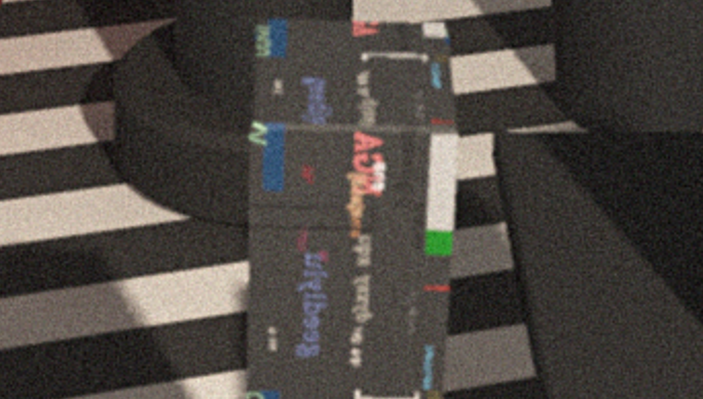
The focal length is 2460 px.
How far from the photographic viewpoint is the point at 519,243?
20.43 inches

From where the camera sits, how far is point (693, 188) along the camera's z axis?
1.772ft

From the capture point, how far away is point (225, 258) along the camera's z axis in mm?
794

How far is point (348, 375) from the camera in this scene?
49.6 centimetres

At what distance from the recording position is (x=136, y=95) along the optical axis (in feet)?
2.669

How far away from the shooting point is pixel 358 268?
0.483 meters
